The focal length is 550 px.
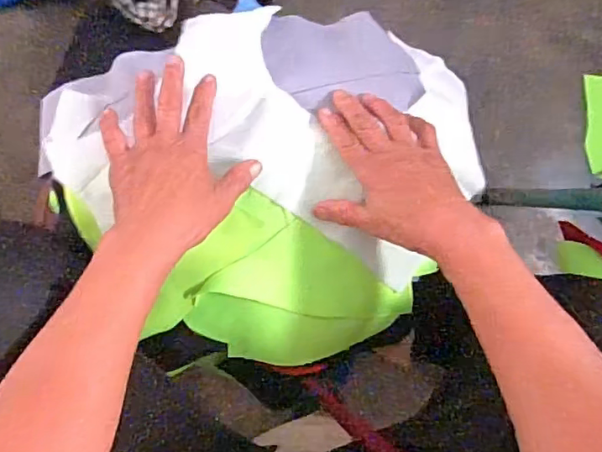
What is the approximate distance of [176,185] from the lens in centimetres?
41.0

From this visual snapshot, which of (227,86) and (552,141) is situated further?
(552,141)

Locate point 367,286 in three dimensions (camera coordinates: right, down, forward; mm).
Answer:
(60, 55, 503)

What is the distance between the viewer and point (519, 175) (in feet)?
3.931

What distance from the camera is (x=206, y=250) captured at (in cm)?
47.8

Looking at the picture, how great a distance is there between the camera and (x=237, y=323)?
1.604 feet

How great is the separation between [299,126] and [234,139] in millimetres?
58

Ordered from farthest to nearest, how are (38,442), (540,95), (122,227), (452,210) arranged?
(540,95) > (452,210) > (122,227) > (38,442)

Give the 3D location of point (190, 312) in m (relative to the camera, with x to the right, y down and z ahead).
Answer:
(-0.099, 0.077, 0.485)

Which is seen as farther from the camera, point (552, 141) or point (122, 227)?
point (552, 141)

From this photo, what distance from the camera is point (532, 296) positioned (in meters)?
0.404

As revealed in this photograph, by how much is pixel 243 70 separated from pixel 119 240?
0.188 m

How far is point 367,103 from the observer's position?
0.480 m

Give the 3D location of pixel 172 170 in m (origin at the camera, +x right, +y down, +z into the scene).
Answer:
(-0.098, -0.043, 0.413)

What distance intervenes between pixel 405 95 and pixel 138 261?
11.63 inches

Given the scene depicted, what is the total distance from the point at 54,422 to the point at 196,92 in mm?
264

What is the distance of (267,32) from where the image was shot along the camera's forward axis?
48.6 centimetres

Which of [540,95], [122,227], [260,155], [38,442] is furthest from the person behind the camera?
[540,95]

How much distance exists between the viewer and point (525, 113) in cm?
113.8

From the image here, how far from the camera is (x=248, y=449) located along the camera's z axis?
454 millimetres

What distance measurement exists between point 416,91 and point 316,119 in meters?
0.111

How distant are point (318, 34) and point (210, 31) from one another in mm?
104

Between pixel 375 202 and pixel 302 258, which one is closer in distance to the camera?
pixel 375 202
